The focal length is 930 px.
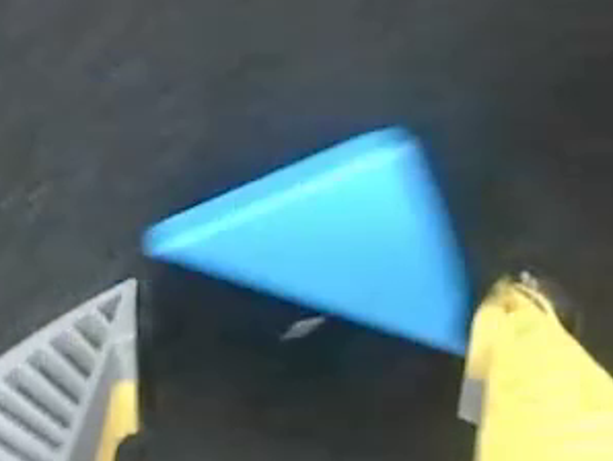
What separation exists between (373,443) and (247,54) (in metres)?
0.059

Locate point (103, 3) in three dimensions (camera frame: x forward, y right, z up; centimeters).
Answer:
(11.0, -2.4, 2.8)

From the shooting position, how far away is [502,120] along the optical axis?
0.403ft

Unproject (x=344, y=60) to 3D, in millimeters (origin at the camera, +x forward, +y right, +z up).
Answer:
(117, 5, 21)

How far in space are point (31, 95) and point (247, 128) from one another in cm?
2.8

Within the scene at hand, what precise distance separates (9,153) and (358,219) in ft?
0.151

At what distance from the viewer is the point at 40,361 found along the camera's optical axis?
10.7cm

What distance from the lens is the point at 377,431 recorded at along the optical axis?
0.449ft

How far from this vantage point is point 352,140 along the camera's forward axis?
122mm

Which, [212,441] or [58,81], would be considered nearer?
[58,81]

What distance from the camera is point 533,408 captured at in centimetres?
10.5

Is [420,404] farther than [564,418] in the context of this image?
Yes

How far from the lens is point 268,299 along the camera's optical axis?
0.128 m

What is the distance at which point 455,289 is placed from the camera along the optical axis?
5.16 inches

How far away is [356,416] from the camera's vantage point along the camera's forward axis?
135mm

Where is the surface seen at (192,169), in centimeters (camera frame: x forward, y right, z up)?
(11.9, -1.5, 0.8)

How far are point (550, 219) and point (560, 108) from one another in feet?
0.049

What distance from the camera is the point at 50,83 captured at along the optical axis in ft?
0.369

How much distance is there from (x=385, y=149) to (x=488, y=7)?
2.1 centimetres
